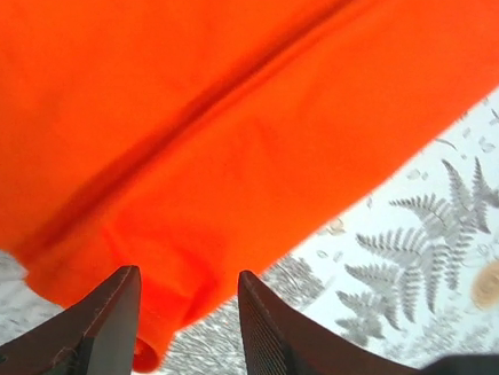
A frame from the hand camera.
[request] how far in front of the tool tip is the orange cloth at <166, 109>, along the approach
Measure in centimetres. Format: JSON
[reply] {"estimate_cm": 8}
